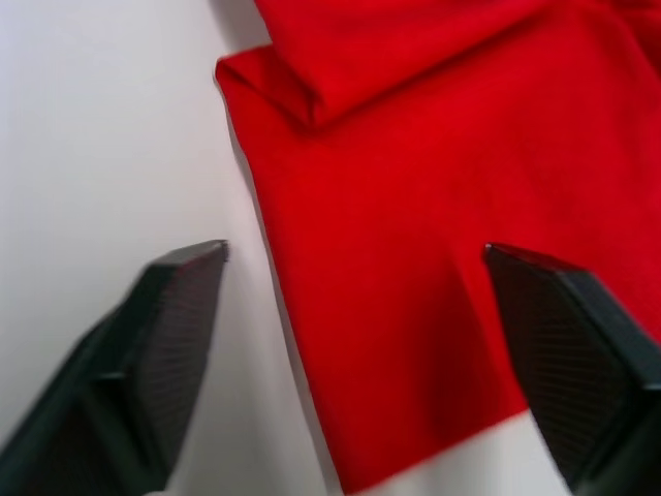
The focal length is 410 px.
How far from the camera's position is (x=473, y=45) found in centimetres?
12.8

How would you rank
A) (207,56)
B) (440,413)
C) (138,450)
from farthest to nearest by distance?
1. (207,56)
2. (440,413)
3. (138,450)

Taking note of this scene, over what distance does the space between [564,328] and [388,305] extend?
0.042m

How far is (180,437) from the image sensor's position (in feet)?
0.237

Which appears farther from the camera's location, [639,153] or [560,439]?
[639,153]

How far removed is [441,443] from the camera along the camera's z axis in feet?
0.301

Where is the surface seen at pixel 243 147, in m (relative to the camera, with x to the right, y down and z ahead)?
(-0.025, -0.027, 0.113)

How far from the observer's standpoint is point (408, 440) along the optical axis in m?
0.091

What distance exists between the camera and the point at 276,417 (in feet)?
0.309

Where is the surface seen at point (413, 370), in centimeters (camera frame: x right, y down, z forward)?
(2.0, 3.0, 9.5)

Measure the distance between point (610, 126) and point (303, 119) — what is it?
0.324ft

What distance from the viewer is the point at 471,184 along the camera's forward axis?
0.114 m

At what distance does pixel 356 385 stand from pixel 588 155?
0.099 meters

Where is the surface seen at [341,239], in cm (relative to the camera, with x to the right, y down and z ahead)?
(0.3, -0.2, 10.5)

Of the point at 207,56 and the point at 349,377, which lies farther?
the point at 207,56

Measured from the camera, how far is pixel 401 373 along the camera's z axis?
0.312ft

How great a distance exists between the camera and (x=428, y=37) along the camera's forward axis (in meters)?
0.115

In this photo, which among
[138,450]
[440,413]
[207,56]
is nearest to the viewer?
[138,450]

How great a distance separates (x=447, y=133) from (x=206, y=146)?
0.070 m

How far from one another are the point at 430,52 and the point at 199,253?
0.087m

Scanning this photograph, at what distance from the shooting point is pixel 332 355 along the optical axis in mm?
96

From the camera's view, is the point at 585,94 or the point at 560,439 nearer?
the point at 560,439

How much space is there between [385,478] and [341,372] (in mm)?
25
